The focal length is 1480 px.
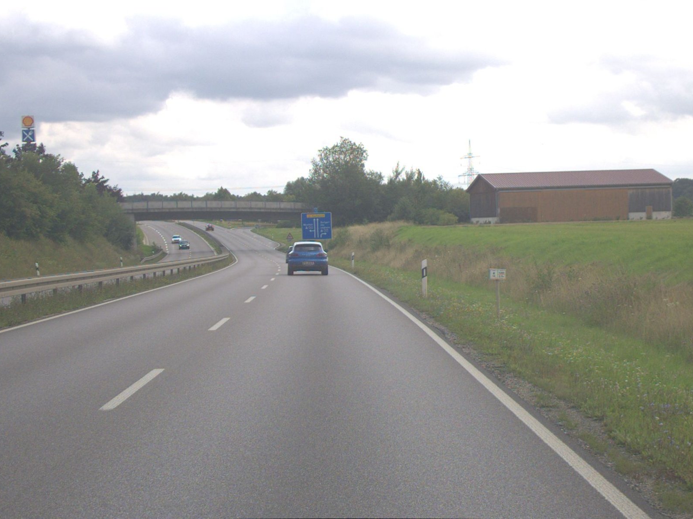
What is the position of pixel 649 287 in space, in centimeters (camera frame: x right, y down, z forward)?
(591, 55, 2899)

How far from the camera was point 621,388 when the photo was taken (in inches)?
596

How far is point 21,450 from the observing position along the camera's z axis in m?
10.7

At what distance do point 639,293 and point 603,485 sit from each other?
67.3ft

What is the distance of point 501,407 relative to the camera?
1341cm

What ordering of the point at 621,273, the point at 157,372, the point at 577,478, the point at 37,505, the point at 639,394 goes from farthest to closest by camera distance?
the point at 621,273
the point at 157,372
the point at 639,394
the point at 577,478
the point at 37,505

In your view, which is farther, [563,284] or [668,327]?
[563,284]

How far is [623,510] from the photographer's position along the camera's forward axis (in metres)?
8.34

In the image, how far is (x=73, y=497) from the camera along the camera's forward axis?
8.73 metres

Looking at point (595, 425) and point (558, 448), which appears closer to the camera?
point (558, 448)

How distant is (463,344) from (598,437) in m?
10.1

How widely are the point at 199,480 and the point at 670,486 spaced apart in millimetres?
2984

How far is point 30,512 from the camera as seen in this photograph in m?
8.23

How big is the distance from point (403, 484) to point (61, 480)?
7.02 feet

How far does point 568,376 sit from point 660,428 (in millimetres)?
4358

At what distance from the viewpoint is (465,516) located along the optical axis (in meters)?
8.16

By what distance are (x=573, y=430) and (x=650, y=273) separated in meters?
21.2

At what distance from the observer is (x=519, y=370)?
17.2 metres

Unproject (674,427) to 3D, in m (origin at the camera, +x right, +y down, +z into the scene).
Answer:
(2.59, 1.33, 11.73)

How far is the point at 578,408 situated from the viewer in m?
13.5

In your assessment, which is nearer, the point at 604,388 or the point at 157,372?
the point at 604,388

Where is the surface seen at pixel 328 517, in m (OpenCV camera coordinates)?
(-0.10, 1.40, 8.12)

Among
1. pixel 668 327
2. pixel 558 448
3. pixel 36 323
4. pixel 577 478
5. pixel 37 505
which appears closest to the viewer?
pixel 37 505
